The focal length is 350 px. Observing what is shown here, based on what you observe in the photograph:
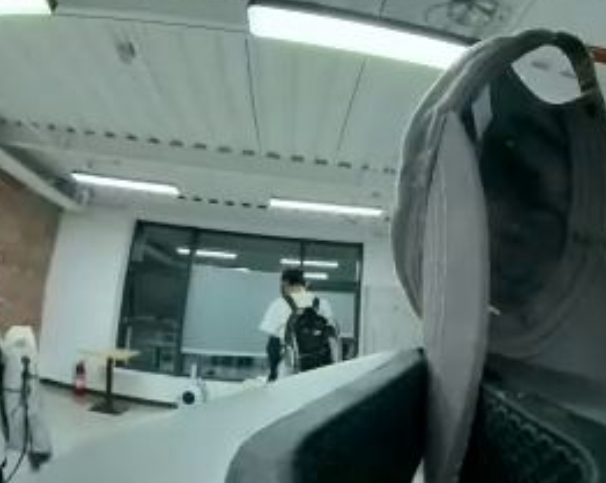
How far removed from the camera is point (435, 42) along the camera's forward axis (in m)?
1.249

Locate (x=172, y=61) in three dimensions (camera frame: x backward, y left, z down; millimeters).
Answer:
(-2253, 950, -1169)

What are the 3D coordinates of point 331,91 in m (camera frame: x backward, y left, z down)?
(-2.357, -0.164, -1.063)

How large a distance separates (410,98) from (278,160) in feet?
5.468

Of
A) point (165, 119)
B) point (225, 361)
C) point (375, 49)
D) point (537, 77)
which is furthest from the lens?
point (225, 361)

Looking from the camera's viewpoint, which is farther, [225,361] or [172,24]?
[225,361]

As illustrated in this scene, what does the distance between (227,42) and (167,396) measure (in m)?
4.585

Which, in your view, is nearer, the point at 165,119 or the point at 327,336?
the point at 327,336

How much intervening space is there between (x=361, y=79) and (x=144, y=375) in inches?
188.22

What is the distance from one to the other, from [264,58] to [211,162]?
1623 mm

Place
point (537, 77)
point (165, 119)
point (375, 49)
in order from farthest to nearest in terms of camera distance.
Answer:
1. point (165, 119)
2. point (537, 77)
3. point (375, 49)

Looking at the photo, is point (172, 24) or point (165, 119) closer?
point (172, 24)

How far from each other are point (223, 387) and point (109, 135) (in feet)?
11.321

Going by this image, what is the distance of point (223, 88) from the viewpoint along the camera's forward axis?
2.504m

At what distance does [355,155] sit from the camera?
129.99 inches

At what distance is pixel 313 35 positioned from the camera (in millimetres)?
1356

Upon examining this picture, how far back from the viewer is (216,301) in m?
5.211

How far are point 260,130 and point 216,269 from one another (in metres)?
2.738

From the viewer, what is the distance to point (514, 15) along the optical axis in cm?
133.2

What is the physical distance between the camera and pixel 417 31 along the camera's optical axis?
123.4 cm

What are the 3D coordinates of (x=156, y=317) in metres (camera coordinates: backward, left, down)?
(-5.182, 2.107, 1.094)

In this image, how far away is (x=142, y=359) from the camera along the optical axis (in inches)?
201.00

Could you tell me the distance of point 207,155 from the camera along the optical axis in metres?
3.553
